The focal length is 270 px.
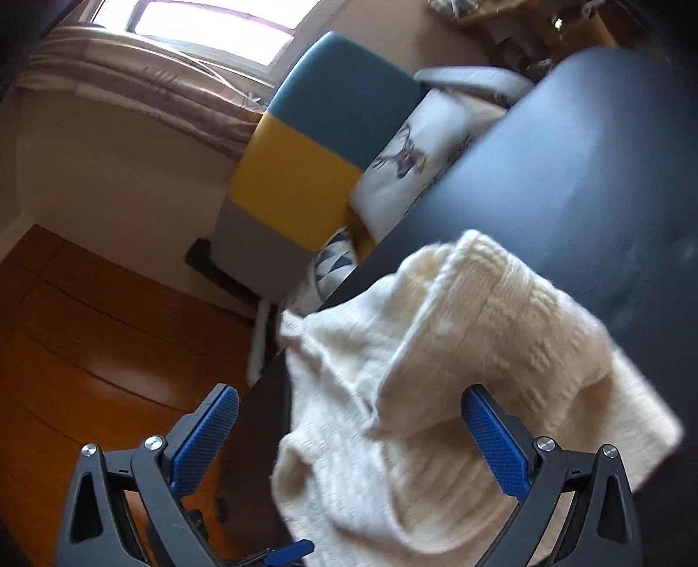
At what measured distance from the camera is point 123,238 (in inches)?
43.79

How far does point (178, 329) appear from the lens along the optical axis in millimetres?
1330

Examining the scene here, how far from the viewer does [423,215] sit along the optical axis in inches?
15.38

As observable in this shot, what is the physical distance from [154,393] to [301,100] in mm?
1415

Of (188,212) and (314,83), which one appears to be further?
(188,212)

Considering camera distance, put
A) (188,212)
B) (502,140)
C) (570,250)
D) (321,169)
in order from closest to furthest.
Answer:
1. (570,250)
2. (502,140)
3. (321,169)
4. (188,212)

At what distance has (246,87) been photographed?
743 mm

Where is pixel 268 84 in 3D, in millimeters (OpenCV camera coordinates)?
(-320, -906, 798)

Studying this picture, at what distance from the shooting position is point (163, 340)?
48.42 inches

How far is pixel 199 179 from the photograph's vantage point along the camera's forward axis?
106.1 centimetres

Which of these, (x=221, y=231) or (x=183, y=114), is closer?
(x=183, y=114)

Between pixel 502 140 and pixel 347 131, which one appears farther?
pixel 347 131

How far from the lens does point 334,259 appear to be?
2.861 ft

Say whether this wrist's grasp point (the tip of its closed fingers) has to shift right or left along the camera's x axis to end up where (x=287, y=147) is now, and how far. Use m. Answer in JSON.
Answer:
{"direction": "left", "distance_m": 0.210}

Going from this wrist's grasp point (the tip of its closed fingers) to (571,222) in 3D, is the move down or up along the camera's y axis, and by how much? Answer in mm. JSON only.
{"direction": "up", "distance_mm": 115}

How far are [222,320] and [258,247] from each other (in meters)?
0.69

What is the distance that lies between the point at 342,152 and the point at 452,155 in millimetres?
409

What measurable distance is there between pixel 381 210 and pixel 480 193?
458 mm

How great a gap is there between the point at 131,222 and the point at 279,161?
961 millimetres

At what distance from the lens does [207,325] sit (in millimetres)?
1481

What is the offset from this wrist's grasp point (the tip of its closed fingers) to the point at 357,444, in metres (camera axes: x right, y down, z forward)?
(0.012, 0.130, 0.163)

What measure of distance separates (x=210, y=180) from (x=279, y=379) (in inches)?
39.94

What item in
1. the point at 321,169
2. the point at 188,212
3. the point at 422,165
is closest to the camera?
the point at 422,165

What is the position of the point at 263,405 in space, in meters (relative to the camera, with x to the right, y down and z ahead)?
(-0.236, 0.286, 0.705)

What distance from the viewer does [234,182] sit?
94.7 cm

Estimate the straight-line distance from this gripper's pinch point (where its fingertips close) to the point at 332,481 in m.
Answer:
0.25

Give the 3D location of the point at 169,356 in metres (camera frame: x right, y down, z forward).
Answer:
(-0.948, 0.275, 1.205)
